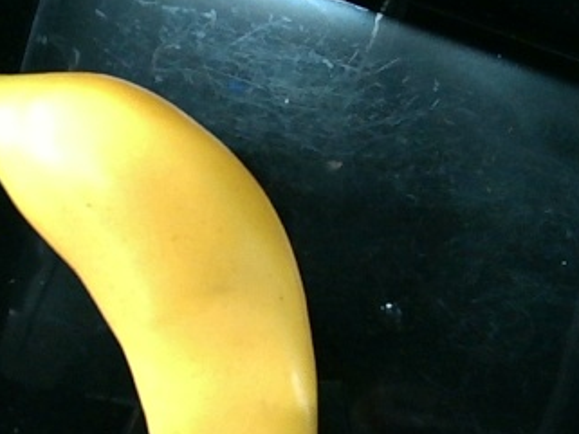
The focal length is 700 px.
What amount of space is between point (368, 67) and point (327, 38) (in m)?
0.02

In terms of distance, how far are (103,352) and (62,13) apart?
12.0 centimetres

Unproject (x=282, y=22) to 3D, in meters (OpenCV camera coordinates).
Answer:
(-0.003, -0.067, 0.234)

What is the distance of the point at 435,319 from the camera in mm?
261

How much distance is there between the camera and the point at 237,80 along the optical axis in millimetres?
237

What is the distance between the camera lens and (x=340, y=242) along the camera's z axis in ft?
0.83

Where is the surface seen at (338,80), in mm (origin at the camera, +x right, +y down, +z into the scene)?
(17, -48, 239)

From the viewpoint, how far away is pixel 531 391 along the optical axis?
10.61 inches

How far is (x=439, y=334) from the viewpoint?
0.26m

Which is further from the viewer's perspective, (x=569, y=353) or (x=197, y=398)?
(x=569, y=353)

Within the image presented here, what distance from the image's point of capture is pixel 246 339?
122 mm

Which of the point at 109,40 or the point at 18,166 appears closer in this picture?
the point at 18,166

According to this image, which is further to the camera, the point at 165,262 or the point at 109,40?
the point at 109,40

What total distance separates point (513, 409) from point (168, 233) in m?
0.20

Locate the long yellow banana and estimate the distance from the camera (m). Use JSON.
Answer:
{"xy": [195, 334], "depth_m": 0.120}

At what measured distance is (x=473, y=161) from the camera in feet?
0.82

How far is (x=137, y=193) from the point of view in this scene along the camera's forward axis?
0.12m

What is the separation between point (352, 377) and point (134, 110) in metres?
0.17
